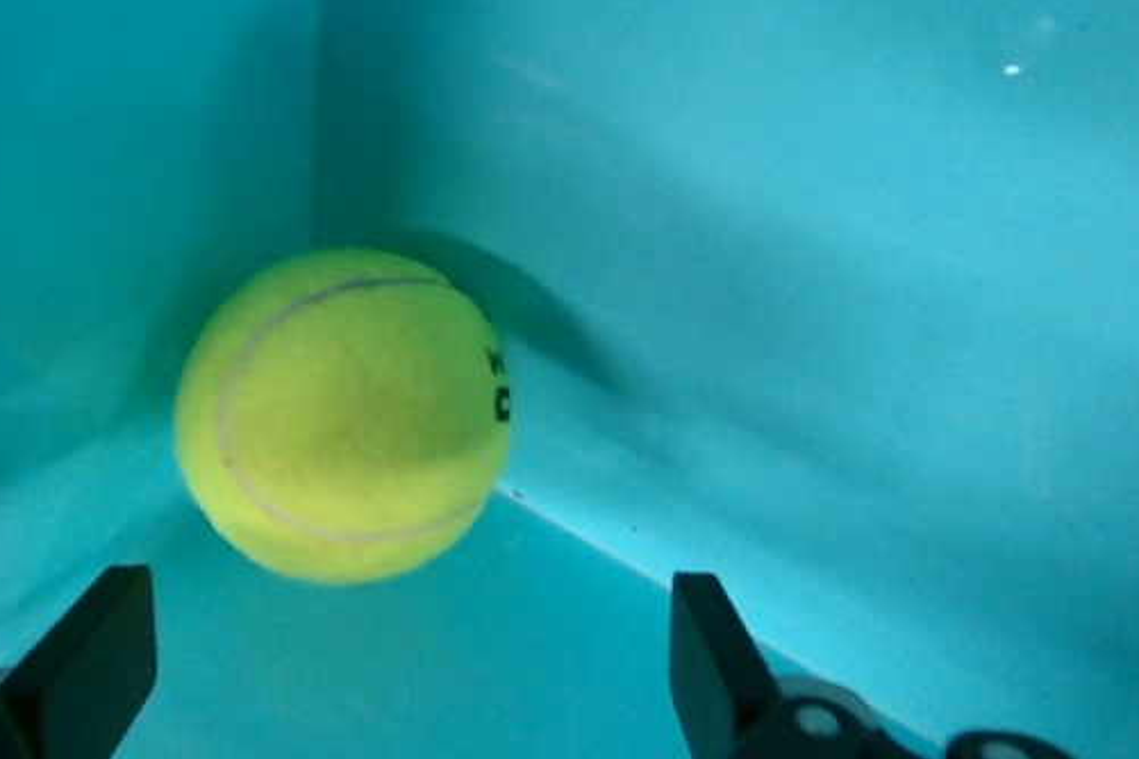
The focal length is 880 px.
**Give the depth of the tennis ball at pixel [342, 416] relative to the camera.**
15.4 cm

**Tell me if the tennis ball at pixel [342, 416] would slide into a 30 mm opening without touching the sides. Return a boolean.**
False

